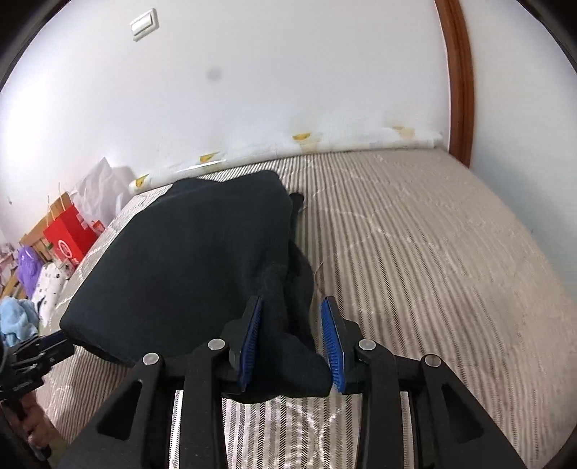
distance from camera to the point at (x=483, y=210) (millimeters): 241
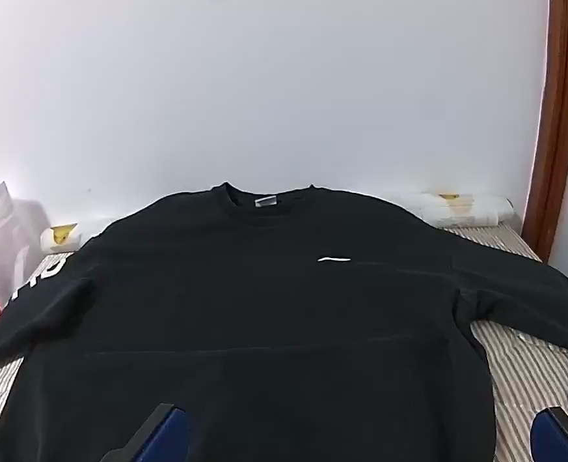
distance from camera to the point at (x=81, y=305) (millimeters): 532
